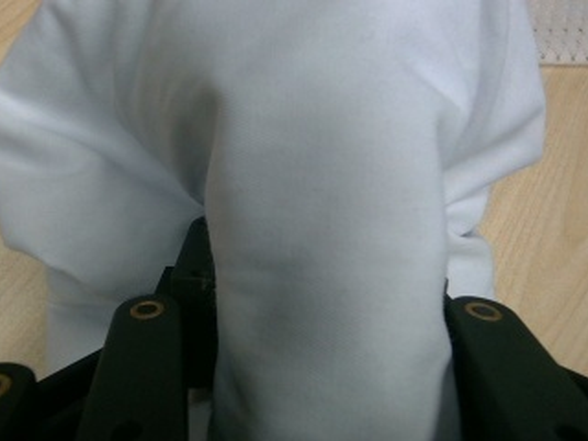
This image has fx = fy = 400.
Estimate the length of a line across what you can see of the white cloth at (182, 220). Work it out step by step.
True size: about 13.2 cm
Endpoints: (0, 220), (478, 220)
Size in pixels = 478 - 0 = 478 px
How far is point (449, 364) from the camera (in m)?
0.064
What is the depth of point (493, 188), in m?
0.143
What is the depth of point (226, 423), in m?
0.068
